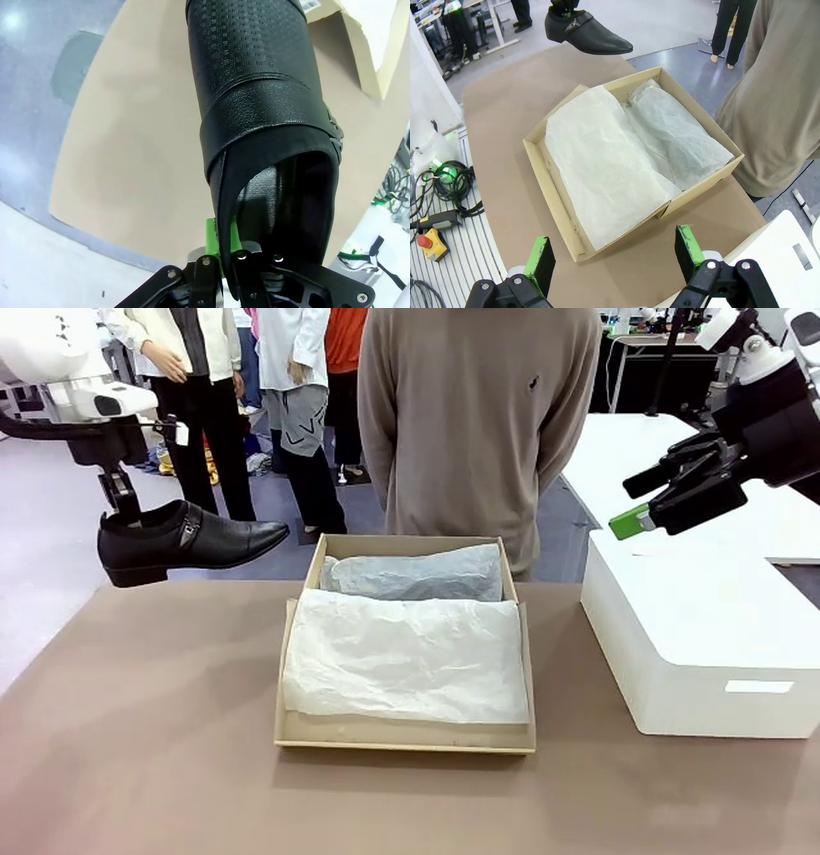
- depth from camera for the shoe near (269, 97)
- 0.09 meters.
- Relative to the spot at (301, 93), how far back does the spot at (24, 137) sit?
- 0.99 meters.
- Estimate how far from the lens the spot at (125, 10) is.
- 0.26 meters.
- Between the spot at (49, 218) and the spot at (236, 240), which is further from where the shot was taken?
- The spot at (49, 218).
- the depth at the spot at (378, 160)?
- 0.40 meters.
- i need the depth for the spot at (256, 128)
- 0.09 meters.
